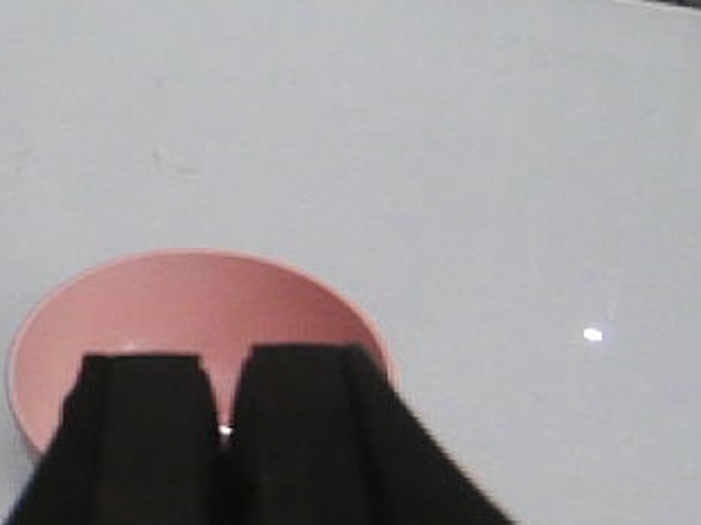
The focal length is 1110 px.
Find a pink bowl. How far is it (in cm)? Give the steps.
Pixel: (213, 305)
Opposite edges: (10, 362), (365, 319)
Span in pixels = √((365 − 10)² + (362 − 319)²) = 358 px
Real span ≈ 13.1 cm
Distance from the camera = focal length × real span / span in pixels = 1110 × 13.1 / 358 = 40.6 cm
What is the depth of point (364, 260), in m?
0.545
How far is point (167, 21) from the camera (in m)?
0.783
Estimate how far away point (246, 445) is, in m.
0.096
